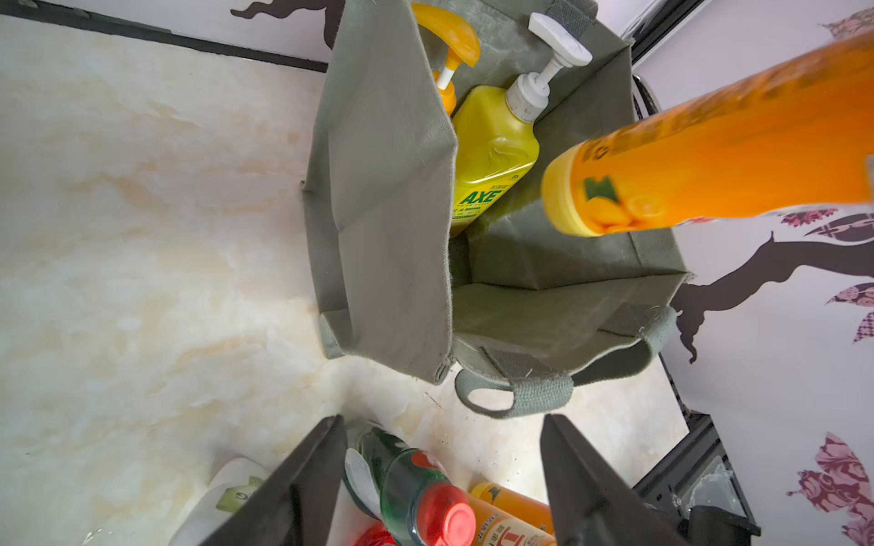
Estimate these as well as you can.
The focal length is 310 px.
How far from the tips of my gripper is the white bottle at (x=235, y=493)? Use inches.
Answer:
About 7.6 in
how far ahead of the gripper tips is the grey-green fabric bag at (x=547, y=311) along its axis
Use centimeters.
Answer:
About 17.0 cm
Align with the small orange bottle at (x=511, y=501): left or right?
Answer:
Right
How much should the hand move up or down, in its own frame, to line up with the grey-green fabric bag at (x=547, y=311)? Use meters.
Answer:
Down 0.078 m
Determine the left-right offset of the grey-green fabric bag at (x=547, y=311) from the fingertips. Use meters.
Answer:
Right 0.099 m
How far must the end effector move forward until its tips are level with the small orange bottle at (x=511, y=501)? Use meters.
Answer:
About 0.118 m
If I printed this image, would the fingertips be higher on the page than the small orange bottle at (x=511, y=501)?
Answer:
Yes
